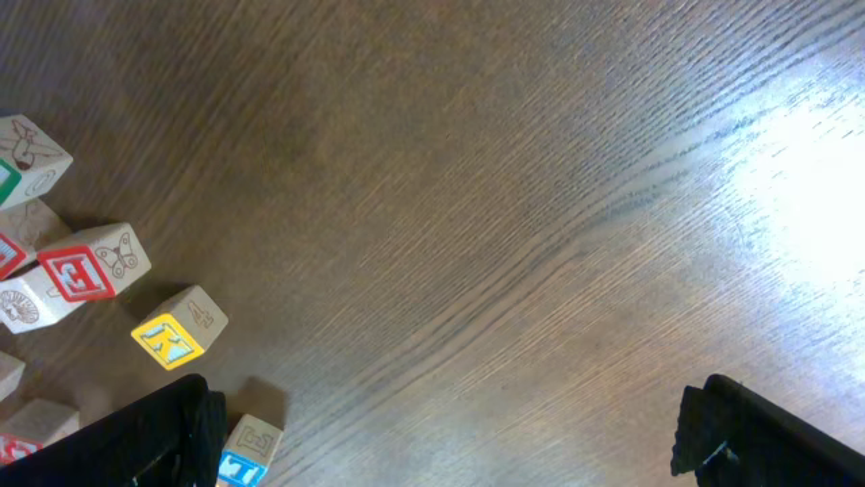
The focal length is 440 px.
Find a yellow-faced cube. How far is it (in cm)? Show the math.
Pixel: (181, 329)
Endpoints: (161, 306), (203, 352)
Apparent size = √((203 - 161)² + (352 - 306)²) = 62 px
Real size ≈ 3.3 cm
Depth = focal length × real size / apparent size = 440 × 3.3 / 62 = 23.4 cm
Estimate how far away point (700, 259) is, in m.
0.234
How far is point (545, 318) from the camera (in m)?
0.256
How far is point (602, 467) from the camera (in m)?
0.308
